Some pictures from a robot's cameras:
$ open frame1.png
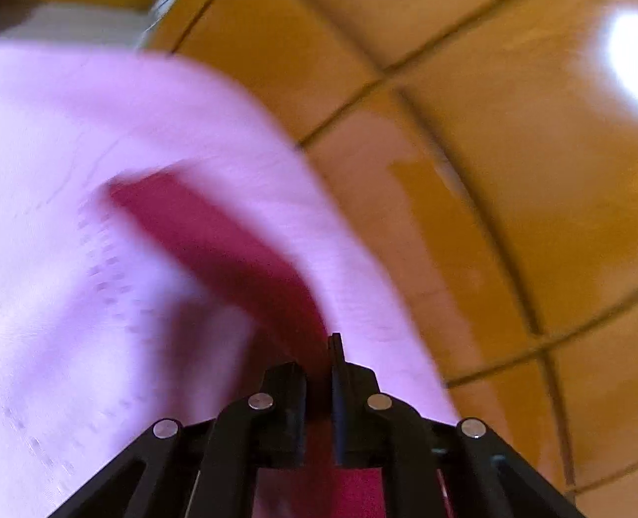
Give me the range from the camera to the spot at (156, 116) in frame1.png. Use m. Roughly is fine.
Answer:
Roughly 0.18 metres from the viewpoint.
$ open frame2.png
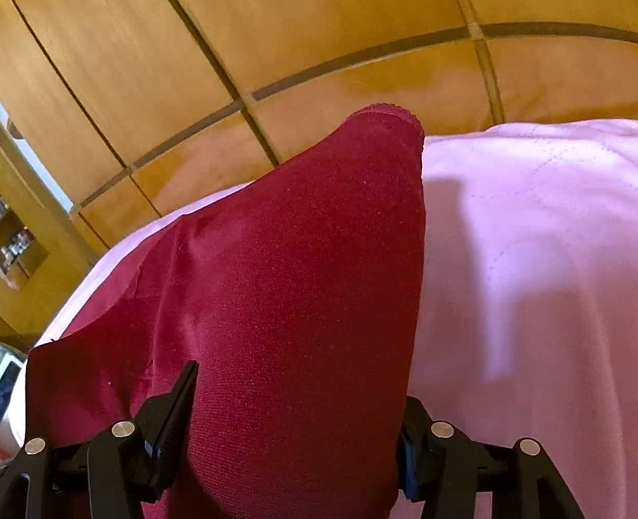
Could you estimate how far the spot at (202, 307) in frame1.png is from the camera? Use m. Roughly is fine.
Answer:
That's 0.13 metres.
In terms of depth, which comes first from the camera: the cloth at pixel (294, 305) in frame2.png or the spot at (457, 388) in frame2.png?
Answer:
Should be the cloth at pixel (294, 305) in frame2.png.
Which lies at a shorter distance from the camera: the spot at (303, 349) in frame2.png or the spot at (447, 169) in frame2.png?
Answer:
Should be the spot at (303, 349) in frame2.png.
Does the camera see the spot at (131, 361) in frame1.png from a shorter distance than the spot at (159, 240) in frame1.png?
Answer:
yes
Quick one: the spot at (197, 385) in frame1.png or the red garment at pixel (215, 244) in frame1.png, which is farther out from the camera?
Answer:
Probably the red garment at pixel (215, 244) in frame1.png.
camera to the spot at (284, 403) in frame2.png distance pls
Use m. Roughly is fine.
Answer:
0.08 metres from the camera.
